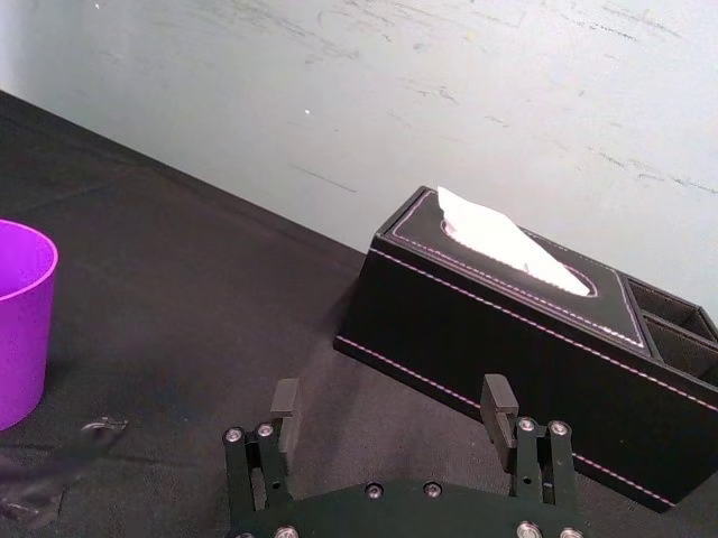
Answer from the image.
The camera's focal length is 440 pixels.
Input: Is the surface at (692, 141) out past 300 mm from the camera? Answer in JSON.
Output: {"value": true}
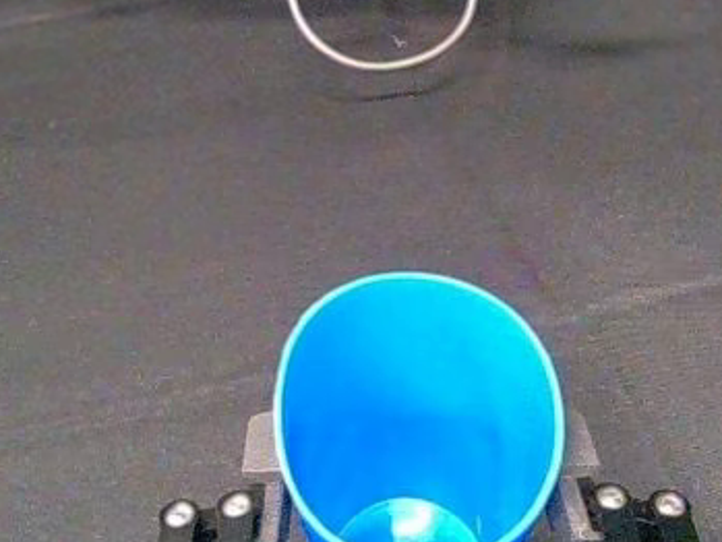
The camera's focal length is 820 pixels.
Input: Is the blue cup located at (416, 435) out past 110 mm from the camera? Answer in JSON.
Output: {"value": true}
